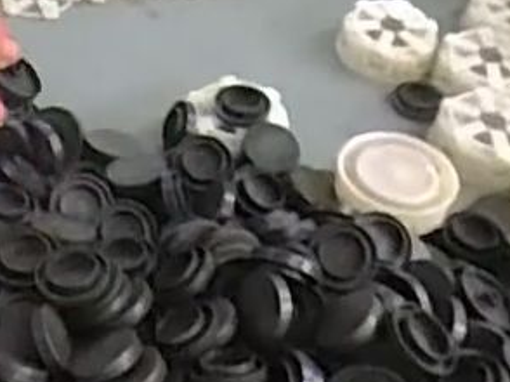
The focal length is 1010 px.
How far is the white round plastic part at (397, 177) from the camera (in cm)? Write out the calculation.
Endpoints: (336, 158), (456, 200)
Actual span ≈ 6.9 cm
Span in pixels = √((456 − 336)² + (200 − 158)²) = 127 px
Distance from the camera = focal length × actual span ÷ span in pixels = 1010 × 6.9 ÷ 127 = 54.9 cm
